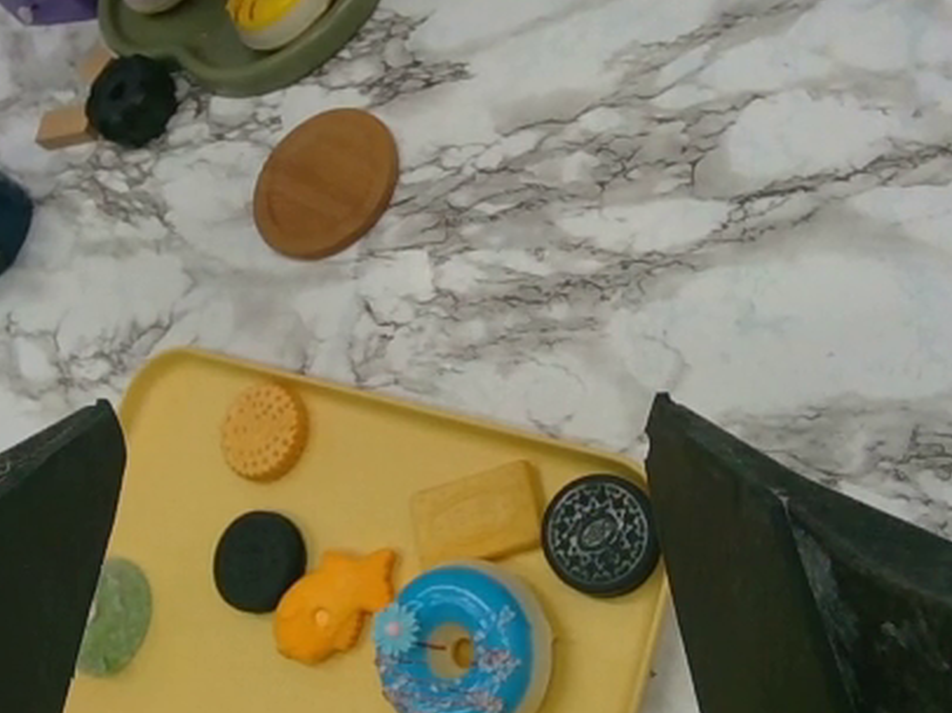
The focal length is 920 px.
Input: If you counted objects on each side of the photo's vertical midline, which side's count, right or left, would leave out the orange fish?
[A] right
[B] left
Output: A
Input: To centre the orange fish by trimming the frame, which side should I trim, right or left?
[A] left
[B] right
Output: B
